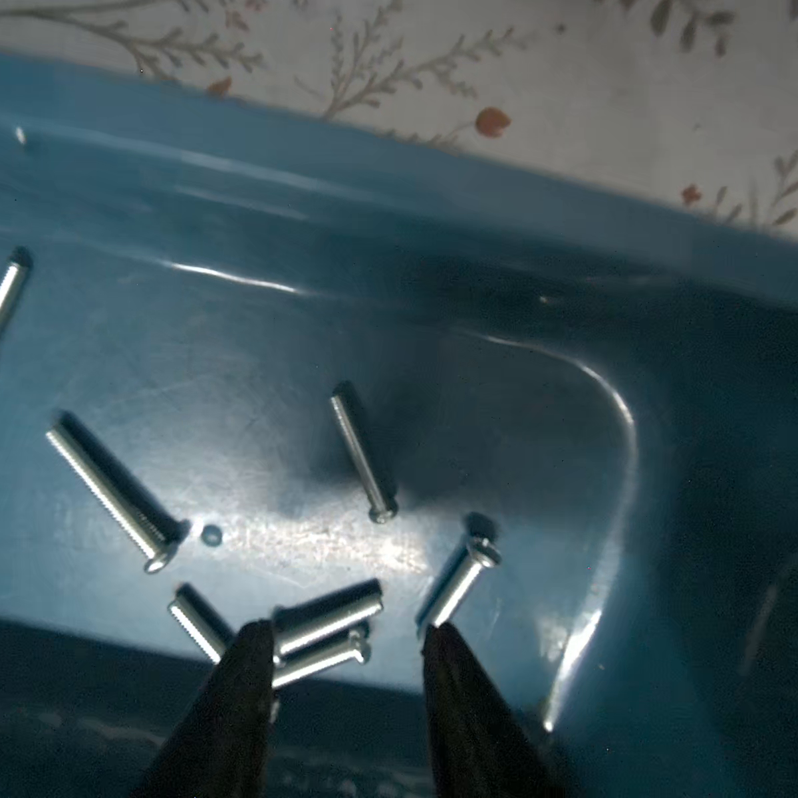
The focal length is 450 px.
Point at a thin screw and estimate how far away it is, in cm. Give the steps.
Location: (157, 546)
Edge pixels: (46, 434), (166, 563)
Size in pixels = sqrt((166 - 46)**2 + (563 - 434)**2) = 176 px
Physical size ~ 4.3 cm
Distance = focal length * physical size / size in pixels = 450 * 4.3 / 176 = 11.0 cm
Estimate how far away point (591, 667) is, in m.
0.13
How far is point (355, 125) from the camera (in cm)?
10.3
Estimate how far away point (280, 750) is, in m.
0.14
